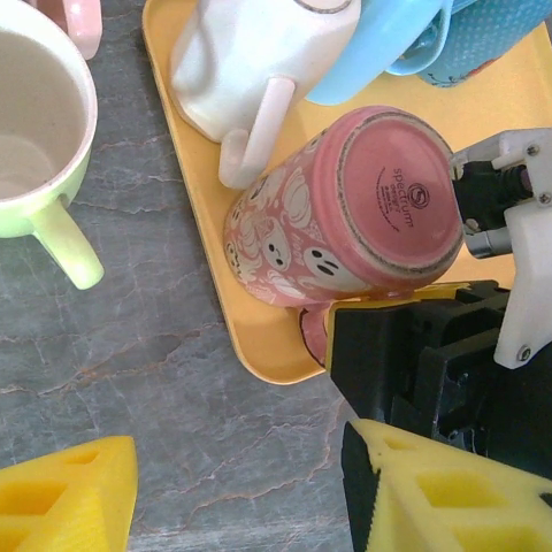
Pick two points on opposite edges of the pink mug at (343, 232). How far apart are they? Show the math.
Actual span ≈ 13.1 cm
Edge pixels: (257, 298), (450, 151)
Apparent span = √((450 − 257)² + (298 − 151)²) = 243 px
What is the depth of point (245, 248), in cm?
25.7
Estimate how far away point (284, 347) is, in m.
0.296
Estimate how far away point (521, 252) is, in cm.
14.1
